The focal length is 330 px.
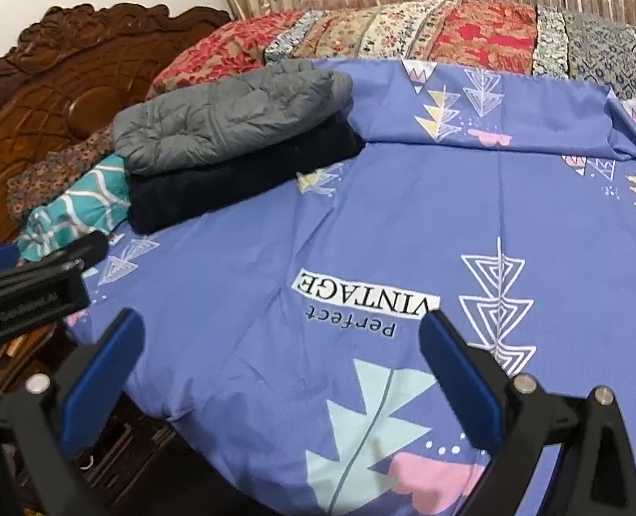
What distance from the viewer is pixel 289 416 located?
0.937 feet

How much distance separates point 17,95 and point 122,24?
483 millimetres

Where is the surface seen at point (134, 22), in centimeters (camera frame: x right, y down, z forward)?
(-66.3, -86.9, 86.0)

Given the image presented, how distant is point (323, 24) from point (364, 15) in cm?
12.3

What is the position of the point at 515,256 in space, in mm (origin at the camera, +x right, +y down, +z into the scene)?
(245, 4, 361)

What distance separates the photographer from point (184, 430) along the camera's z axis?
299 mm

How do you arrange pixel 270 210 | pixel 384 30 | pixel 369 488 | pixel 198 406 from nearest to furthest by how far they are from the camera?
1. pixel 369 488
2. pixel 198 406
3. pixel 270 210
4. pixel 384 30

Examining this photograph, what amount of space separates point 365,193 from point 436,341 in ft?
1.43

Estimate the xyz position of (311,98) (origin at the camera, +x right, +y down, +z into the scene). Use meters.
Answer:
(-0.007, -0.279, 0.535)

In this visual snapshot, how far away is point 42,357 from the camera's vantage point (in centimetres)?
46.2

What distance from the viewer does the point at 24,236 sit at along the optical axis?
631mm

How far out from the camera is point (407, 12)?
666mm

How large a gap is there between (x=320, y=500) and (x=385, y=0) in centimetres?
152.6

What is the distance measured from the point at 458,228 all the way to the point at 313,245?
0.20 meters

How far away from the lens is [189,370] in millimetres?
336

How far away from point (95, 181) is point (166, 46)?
80.7 cm

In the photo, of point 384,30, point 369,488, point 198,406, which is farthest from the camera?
point 384,30

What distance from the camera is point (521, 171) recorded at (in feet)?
1.53

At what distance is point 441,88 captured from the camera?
596mm

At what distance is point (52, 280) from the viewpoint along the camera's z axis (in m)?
0.10

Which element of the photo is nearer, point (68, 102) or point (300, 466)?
point (300, 466)

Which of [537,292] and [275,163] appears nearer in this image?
[537,292]

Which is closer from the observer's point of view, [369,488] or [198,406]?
[369,488]
